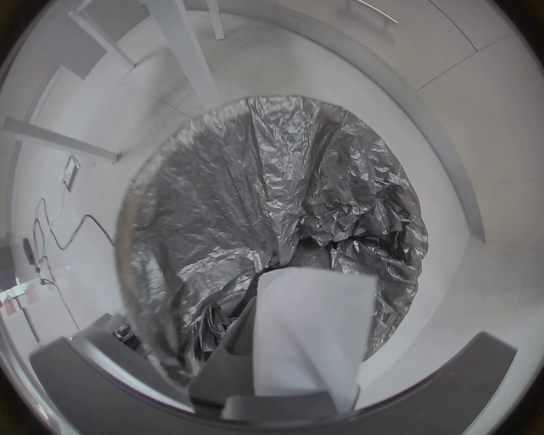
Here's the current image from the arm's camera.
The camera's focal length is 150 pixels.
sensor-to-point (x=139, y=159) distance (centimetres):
29.0
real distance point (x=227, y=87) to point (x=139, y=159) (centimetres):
28.4
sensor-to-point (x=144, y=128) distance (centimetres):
28.5
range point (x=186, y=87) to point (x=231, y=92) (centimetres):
12.9
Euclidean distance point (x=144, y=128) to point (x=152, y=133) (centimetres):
3.8
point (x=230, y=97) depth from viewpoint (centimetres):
30.2
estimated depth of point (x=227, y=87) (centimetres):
30.0
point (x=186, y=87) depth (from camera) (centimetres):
28.8
